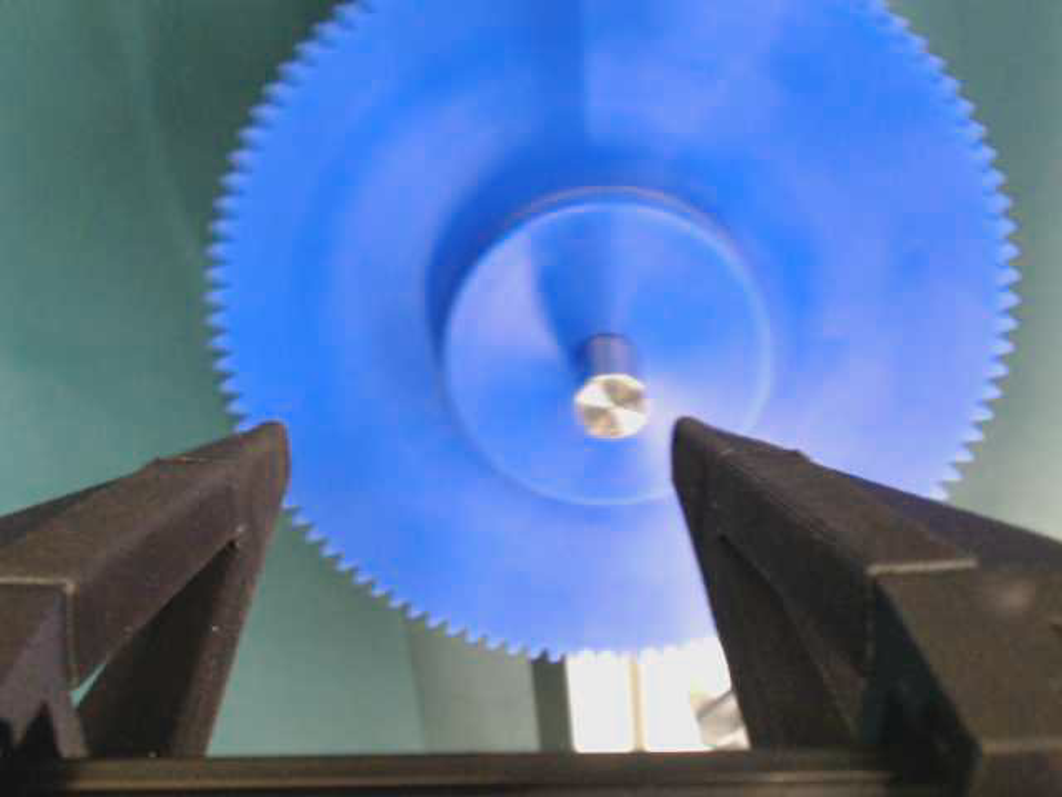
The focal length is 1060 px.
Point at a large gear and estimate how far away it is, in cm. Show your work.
Location: (747, 191)
Edge pixels: (216, 327), (1011, 327)
Size in pixels = 1011 − 216 = 795 px
Physical size ≈ 15.0 cm
Distance = focal length × physical size / size in pixels = 1060 × 15.0 / 795 = 20.0 cm
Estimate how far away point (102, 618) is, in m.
0.100
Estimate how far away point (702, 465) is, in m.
0.146
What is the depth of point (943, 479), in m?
0.209
